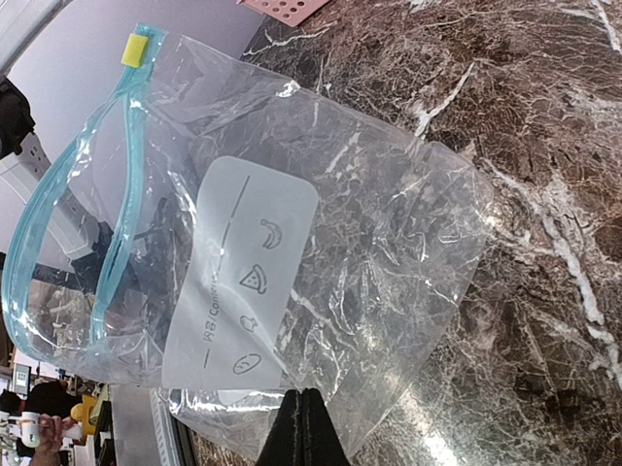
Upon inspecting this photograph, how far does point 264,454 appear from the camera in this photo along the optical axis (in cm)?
6.0

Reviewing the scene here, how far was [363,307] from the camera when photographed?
0.175 metres

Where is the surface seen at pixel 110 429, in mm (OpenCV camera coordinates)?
(-500, 511, 665)

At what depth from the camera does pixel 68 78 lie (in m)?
0.467

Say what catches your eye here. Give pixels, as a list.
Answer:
- yellow slider [132,49]

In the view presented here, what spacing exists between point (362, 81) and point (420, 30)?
61 millimetres

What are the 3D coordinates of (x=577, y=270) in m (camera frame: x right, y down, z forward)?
(0.107, 0.014, 0.098)

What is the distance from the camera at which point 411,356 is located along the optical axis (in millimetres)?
149

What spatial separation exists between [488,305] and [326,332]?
0.088 metres

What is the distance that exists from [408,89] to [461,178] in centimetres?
8.0

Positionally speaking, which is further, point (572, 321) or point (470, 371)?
point (470, 371)

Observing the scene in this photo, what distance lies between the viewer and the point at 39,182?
32.3 cm

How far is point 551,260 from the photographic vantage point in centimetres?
10.8

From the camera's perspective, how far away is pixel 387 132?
0.663 ft

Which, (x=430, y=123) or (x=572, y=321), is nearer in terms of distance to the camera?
(x=572, y=321)

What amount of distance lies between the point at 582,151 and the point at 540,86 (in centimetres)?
4.2

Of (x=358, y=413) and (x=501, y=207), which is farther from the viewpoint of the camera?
(x=358, y=413)

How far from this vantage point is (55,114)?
490 millimetres
